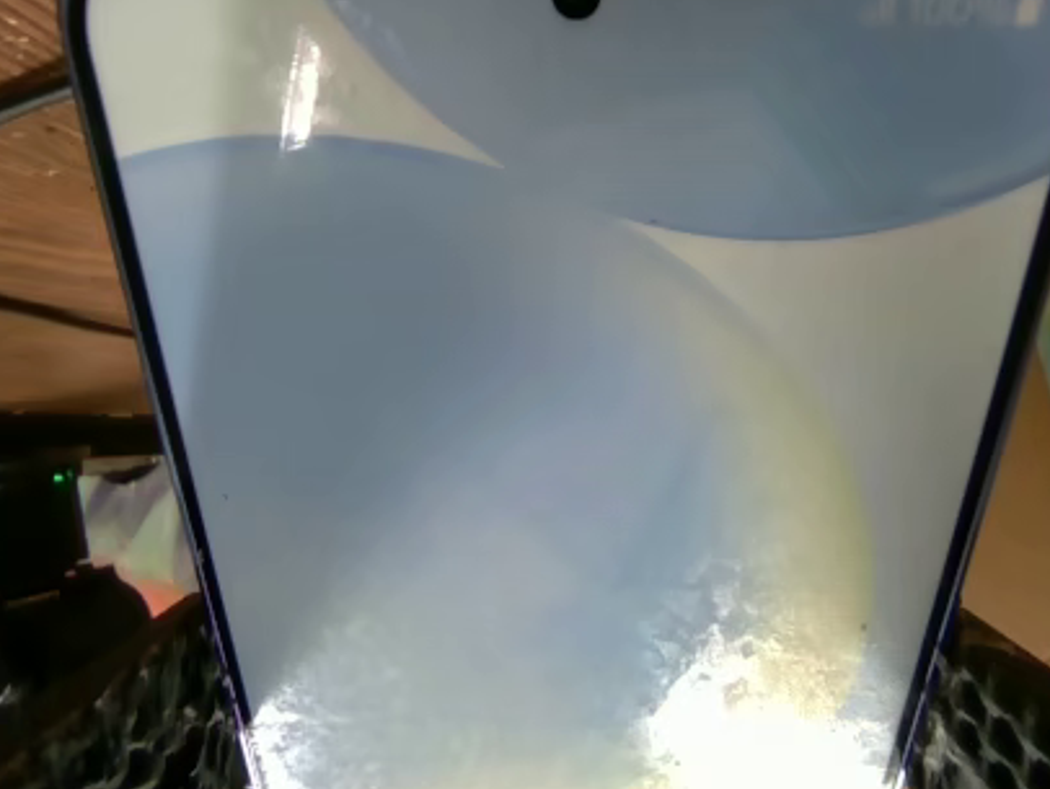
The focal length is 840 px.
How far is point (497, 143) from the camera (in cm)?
6.4
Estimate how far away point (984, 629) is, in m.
0.082
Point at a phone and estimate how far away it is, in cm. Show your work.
Location: (590, 184)
Endpoints: (144, 351), (1023, 367)
Size in the image = sqrt((1023 - 144)^2 + (367 - 351)^2) = 879 px
Actual size ≈ 7.5 cm
Distance = focal length * actual size / size in the image = 840 * 7.5 / 879 = 7.2 cm
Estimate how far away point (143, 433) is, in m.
0.534
